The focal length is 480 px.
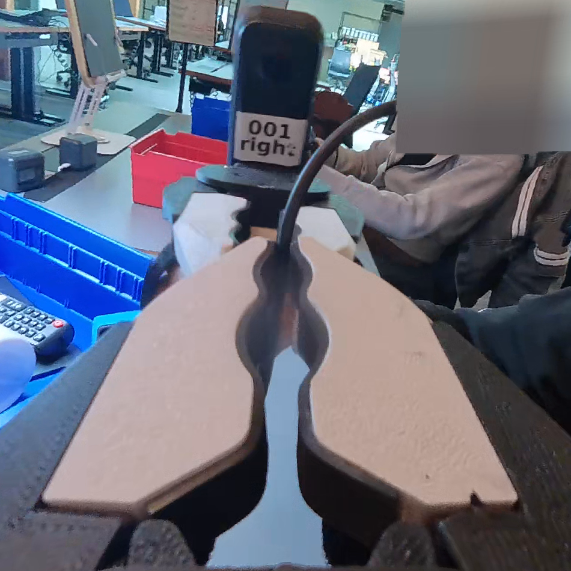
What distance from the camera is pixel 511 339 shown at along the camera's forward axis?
442mm

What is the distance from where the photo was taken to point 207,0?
2.30m

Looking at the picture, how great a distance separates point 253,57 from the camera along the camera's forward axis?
0.790 feet

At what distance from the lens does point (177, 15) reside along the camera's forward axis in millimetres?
2259

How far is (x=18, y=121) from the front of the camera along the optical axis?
3.83 meters

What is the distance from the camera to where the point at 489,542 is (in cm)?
6.1

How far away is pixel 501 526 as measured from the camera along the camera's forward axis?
6.2 cm

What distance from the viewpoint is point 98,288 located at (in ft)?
1.71

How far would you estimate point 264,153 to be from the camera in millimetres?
278
